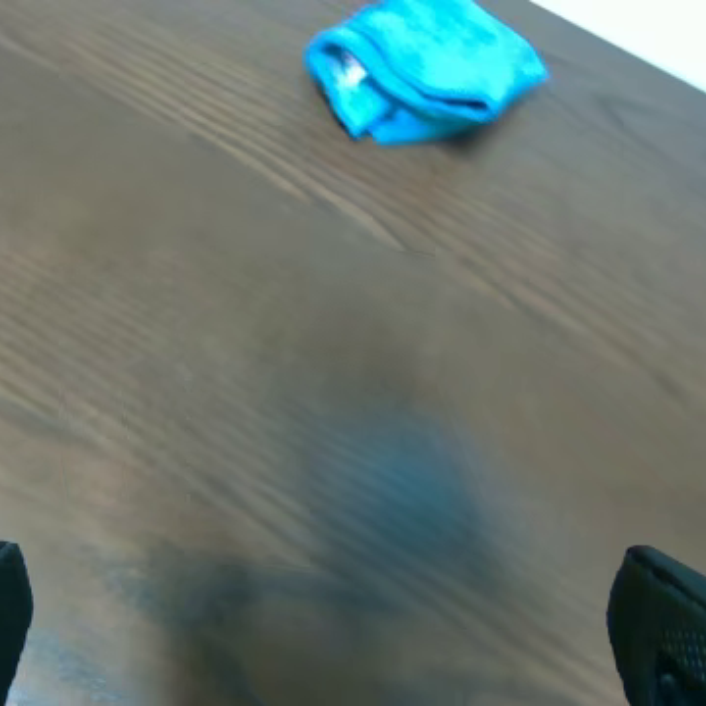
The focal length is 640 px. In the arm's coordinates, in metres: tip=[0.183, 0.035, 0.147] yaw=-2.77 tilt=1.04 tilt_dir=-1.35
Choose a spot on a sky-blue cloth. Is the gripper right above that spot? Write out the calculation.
Sky-blue cloth: pixel (420, 69)
Going straight down, the gripper lands at: (196, 681)
Error right in the picture ≈ 0.090 m
Error up in the picture ≈ 0.320 m
Picture right, in the arm's axes = (cos(yaw), sin(yaw)) = (cos(-2.77), sin(-2.77)) = (-0.932, -0.363)
Picture up, in the arm's axes = (-sin(yaw), cos(yaw)) = (0.363, -0.932)
Move = error right × picture right + error up × picture up = 0.090 × (-0.932, -0.363) + 0.320 × (0.363, -0.932) = (0.032, -0.331) m
Target = tip + move = (0.183, 0.035) + (0.032, -0.331) = (0.215, -0.296) m
Length of the move = √(0.032² + (-0.331)²) = 0.333 m
Lined up (within 0.02 m)? 0.333 ≥ 0.02, so no
